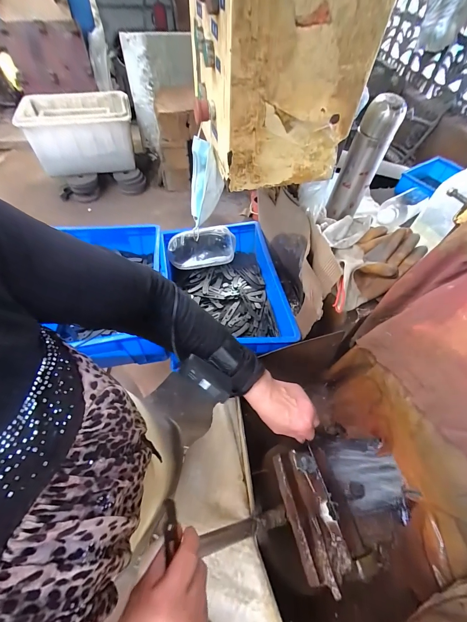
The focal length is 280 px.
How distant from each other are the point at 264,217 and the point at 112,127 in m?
1.749

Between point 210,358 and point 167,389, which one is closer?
point 210,358

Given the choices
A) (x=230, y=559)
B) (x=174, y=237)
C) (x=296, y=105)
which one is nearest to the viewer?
(x=296, y=105)

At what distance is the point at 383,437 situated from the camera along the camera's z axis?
45.6 cm

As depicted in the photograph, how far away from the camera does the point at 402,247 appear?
52.2 centimetres

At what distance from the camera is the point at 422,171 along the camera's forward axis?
2.626 ft

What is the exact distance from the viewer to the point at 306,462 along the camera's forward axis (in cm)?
42.1

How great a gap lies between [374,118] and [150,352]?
650 mm

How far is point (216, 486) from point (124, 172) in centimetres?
217.5

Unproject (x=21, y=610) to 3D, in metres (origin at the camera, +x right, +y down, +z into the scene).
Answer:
(-0.129, 0.181, 0.168)

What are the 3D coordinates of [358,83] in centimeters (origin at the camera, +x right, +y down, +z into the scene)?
(17.6, -32.2, 39.2)

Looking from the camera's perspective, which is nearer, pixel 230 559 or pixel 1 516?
pixel 1 516

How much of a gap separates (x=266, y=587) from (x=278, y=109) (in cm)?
68.5

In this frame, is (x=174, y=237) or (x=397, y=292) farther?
(x=174, y=237)

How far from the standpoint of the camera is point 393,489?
1.405 feet

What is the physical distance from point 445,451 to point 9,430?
0.458 metres

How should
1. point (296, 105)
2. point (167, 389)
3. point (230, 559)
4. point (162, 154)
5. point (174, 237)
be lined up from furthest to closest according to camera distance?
point (162, 154)
point (167, 389)
point (174, 237)
point (230, 559)
point (296, 105)

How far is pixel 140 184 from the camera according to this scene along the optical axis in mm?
2077

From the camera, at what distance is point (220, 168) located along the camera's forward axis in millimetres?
502

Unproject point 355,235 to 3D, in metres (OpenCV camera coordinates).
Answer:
(0.243, -0.150, 0.552)

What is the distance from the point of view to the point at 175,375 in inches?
51.66

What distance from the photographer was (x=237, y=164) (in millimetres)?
446

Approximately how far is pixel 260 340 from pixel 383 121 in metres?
0.460
